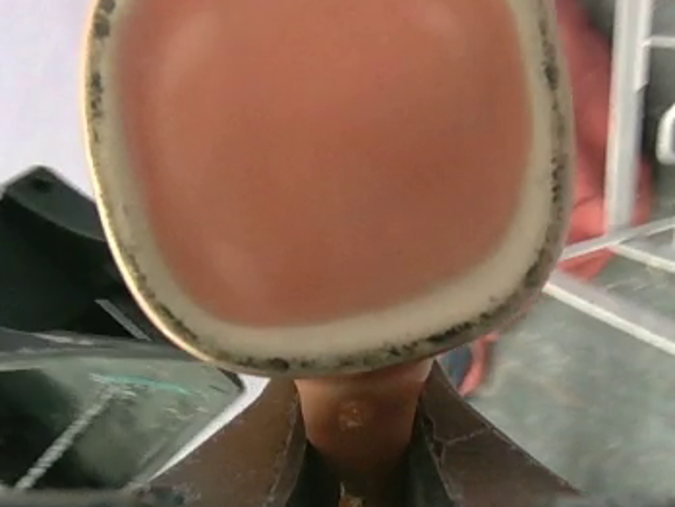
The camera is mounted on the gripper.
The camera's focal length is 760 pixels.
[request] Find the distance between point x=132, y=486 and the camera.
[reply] 21.4 cm
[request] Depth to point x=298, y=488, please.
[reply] 7.8 cm
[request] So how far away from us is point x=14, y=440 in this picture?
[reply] 21.8 cm
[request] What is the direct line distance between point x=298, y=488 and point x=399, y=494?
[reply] 3.2 cm
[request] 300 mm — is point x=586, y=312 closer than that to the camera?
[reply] no
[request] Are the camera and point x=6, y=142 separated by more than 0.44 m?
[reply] yes
